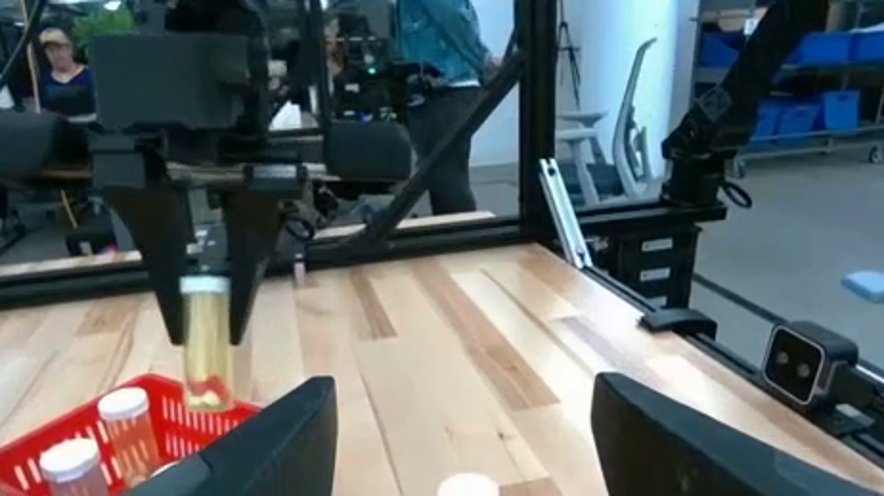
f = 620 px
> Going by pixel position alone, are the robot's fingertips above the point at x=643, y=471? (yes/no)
yes
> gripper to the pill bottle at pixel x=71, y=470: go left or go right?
left
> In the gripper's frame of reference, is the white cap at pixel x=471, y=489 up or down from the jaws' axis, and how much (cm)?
11.9 down
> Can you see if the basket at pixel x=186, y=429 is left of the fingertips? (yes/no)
yes
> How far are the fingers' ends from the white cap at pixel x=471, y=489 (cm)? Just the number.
17.9
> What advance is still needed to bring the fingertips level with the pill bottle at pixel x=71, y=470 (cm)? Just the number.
15.2
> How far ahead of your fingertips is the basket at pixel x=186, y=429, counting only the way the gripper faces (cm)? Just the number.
24.2
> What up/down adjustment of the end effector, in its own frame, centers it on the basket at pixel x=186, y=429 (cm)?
15.7 down
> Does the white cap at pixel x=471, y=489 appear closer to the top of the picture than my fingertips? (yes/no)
no
